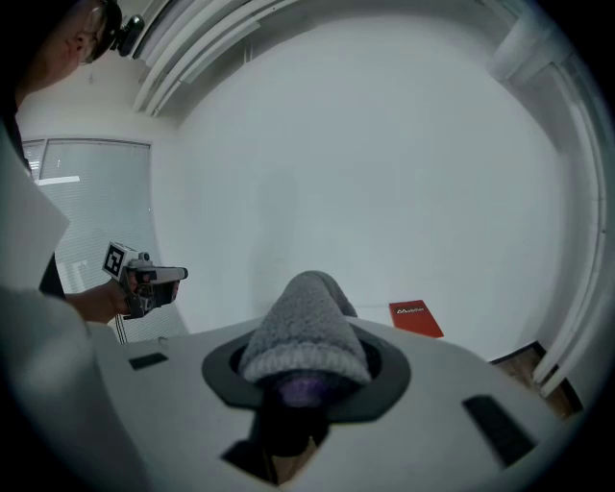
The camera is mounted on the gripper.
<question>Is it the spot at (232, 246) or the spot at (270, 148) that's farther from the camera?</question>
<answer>The spot at (232, 246).</answer>
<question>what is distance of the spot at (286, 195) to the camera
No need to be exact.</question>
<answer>73 centimeters.</answer>
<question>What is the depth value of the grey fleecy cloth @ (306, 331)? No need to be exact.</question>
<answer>5 centimeters.</answer>
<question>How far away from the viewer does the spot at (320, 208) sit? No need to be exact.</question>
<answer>68 centimeters.</answer>
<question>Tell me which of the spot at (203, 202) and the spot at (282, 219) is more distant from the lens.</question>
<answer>The spot at (203, 202).</answer>
